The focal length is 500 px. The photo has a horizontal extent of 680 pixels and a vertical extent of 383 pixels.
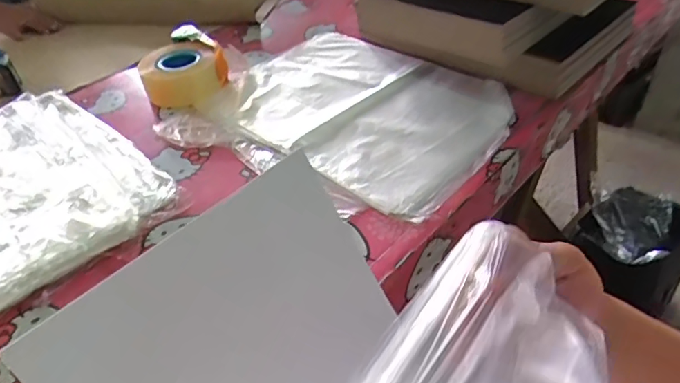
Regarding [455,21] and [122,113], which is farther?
[122,113]

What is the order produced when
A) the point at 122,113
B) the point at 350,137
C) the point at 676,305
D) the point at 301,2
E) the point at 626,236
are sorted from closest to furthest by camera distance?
the point at 350,137, the point at 122,113, the point at 301,2, the point at 626,236, the point at 676,305

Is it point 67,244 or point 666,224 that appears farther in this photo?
point 666,224

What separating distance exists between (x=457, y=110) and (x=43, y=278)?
0.540m

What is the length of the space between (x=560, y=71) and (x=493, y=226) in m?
0.533

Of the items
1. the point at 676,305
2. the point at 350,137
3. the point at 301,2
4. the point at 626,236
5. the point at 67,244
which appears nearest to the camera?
the point at 67,244

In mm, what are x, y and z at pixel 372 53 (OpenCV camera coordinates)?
(55, -230, 837)

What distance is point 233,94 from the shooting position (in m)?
0.791

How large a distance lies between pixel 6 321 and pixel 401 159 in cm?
46.1

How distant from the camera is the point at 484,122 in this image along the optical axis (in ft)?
2.264

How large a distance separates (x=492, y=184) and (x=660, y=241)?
882 millimetres

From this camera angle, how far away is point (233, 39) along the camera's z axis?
0.957 meters

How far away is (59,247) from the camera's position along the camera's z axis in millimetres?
518

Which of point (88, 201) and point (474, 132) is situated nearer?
point (88, 201)

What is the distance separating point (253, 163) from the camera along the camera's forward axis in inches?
25.73

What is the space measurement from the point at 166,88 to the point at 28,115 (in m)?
0.189

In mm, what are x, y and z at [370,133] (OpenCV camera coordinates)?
(41, -77, 672)

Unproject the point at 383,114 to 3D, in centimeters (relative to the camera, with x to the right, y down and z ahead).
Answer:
(6.0, -10.6, 68.8)

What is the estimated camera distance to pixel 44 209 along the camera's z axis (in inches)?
22.05

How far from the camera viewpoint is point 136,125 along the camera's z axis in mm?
746

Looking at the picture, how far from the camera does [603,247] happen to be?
3.879 ft

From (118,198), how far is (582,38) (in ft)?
2.207

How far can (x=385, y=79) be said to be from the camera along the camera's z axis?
77.1cm
